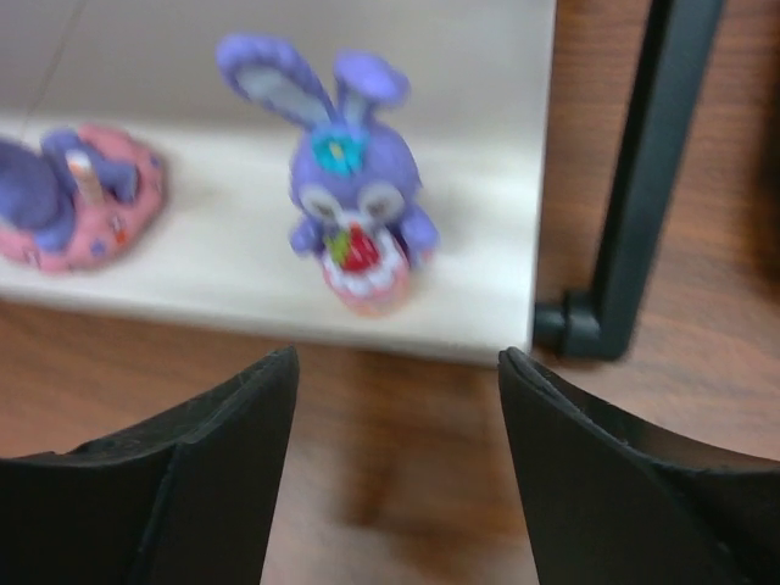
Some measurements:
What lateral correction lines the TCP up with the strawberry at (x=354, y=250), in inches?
Compared with the fingertips, the strawberry at (x=354, y=250) sits off to the side by 0.5 in to the left.
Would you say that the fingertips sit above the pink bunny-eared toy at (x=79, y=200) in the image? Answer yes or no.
No.
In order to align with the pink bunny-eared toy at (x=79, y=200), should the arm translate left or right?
With the gripper as reference, the pink bunny-eared toy at (x=79, y=200) sits to the left.
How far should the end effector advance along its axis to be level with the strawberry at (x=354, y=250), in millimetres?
The forward distance from the fingertips along the tool axis to the strawberry at (x=354, y=250) is 19 mm.
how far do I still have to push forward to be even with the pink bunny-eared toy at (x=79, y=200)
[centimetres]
The forward offset of the pink bunny-eared toy at (x=79, y=200) from the gripper's fingertips along the approach axis is 4.7 cm.
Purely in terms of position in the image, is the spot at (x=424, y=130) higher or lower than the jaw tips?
In the image, the spot at (x=424, y=130) appears higher than the jaw tips.
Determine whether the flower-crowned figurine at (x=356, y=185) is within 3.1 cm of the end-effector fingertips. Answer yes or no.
No
